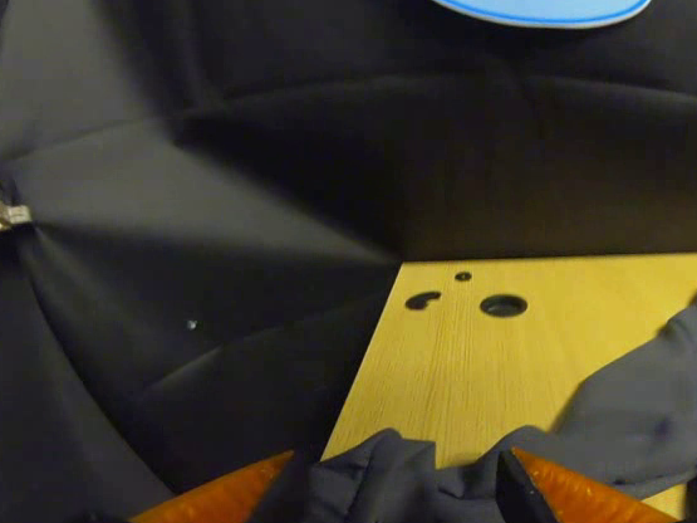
1. Where in the image can you see a yellow wooden bench?
x=480, y=345
2. how far away is the surface at x=490, y=116 from the surface at x=270, y=118
In centimeters, please.
about 24.7cm
3. Depth reading at the surface at x=309, y=231 (centimeters)?
about 54.6cm
